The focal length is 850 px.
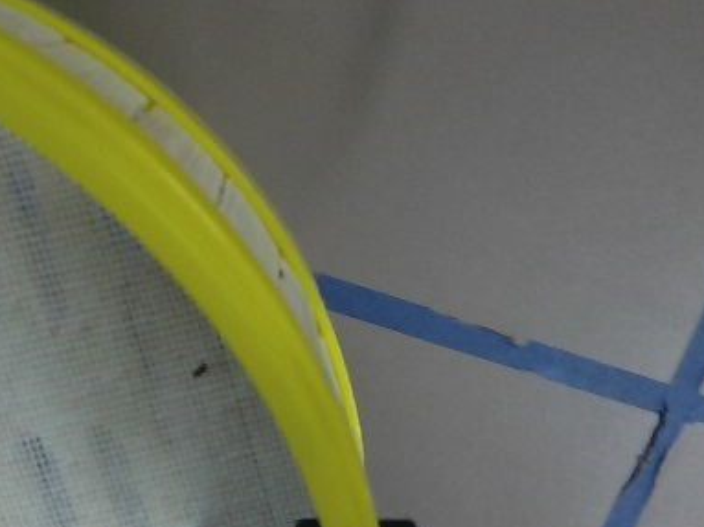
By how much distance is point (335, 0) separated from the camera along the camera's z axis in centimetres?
22.0

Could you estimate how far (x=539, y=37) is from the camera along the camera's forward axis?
8.93 inches

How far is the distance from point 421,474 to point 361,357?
0.04m

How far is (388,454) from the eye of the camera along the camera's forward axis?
258 millimetres

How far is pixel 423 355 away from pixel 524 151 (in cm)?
6.5

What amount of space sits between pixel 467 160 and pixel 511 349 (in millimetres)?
58

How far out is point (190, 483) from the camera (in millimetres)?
154

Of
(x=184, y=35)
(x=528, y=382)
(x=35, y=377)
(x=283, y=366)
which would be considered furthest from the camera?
(x=528, y=382)

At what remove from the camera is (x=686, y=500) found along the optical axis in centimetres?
26.9

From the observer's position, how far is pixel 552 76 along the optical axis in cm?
23.0

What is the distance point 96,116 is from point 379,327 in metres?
0.15

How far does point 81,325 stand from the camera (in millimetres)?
145

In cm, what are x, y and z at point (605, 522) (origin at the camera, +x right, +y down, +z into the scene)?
(7.9, 8.1, 27.0)

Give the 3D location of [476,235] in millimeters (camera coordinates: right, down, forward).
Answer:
(35, -8, 241)

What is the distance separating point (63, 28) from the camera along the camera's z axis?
119mm

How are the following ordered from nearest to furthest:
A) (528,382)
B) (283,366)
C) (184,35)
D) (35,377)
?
1. (283,366)
2. (35,377)
3. (184,35)
4. (528,382)

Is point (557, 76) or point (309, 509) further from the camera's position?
point (557, 76)

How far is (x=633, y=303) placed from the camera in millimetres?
250

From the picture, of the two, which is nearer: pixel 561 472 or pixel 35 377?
pixel 35 377

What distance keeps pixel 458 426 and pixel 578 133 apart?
92 mm

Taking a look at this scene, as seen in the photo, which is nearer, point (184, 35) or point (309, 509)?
point (309, 509)

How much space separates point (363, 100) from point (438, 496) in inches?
4.84

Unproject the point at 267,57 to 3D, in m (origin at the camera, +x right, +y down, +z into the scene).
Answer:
(-0.022, -0.055, 0.223)
